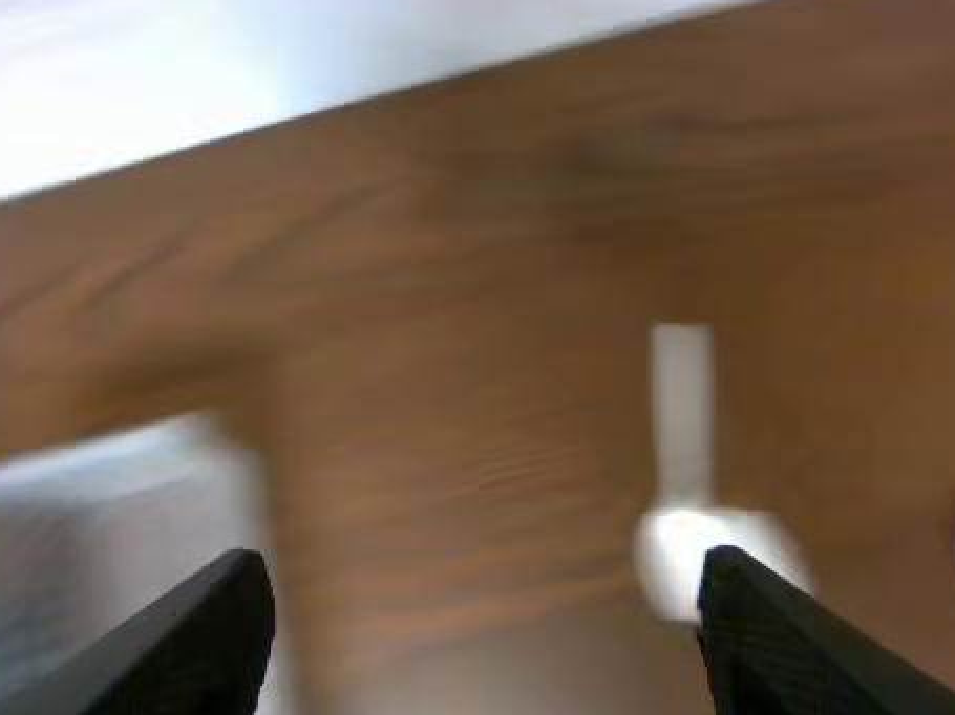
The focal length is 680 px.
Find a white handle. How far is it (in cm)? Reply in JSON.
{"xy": [681, 342], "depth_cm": 40.9}
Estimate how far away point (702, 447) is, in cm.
39.3
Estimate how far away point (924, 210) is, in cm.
41.8
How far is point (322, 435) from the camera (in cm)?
40.9
